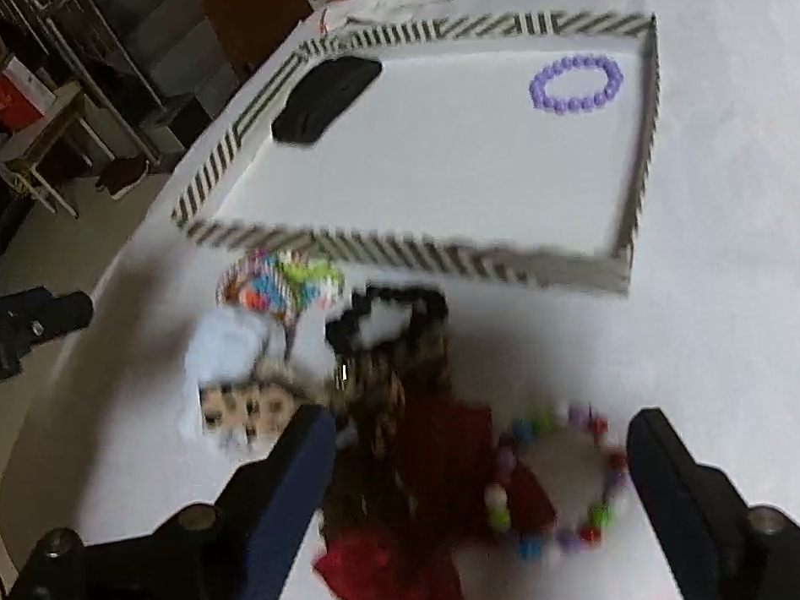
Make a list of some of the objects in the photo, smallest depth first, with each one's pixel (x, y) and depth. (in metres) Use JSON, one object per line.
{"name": "black scrunchie", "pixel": [428, 305], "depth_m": 0.275}
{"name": "colorful hair tie", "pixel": [284, 286], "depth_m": 0.295}
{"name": "purple beaded bracelet", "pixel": [541, 100], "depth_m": 0.351}
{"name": "black pouch", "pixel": [332, 86], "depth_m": 0.397}
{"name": "white striped tray", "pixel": [245, 160], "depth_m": 0.405}

